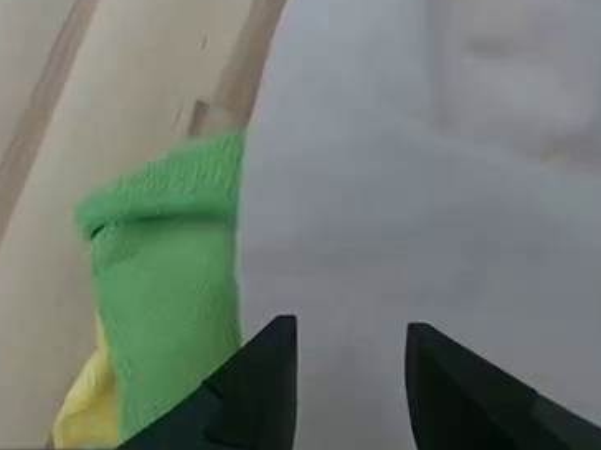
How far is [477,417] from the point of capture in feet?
0.231

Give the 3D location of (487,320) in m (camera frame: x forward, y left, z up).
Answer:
(0.159, -0.057, -0.029)

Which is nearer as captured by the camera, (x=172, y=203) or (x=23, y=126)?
(x=172, y=203)

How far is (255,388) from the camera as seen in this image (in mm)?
72

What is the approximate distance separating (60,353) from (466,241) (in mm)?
137

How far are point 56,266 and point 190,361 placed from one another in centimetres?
7.2

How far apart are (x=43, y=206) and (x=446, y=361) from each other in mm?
149

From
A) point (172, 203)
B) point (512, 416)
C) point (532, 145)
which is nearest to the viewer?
point (512, 416)

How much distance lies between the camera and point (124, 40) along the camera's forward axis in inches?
7.25

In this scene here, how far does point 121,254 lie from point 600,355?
14.5 cm

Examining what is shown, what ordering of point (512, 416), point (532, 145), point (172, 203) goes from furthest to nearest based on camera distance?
1. point (532, 145)
2. point (172, 203)
3. point (512, 416)

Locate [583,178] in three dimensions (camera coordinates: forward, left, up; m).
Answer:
(0.168, -0.090, 0.014)

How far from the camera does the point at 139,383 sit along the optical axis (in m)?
0.135

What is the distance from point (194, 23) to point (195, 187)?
7.1 centimetres

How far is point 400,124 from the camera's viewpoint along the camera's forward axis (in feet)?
0.549

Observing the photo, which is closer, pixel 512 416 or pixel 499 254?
pixel 512 416

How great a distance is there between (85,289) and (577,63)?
178 millimetres

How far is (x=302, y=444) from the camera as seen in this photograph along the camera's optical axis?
0.148 meters

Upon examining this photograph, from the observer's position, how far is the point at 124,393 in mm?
136

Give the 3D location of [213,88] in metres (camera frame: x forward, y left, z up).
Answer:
(0.182, 0.029, 0.046)

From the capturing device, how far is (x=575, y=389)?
157mm

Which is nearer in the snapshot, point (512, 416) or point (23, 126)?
point (512, 416)

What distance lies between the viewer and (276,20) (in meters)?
0.183
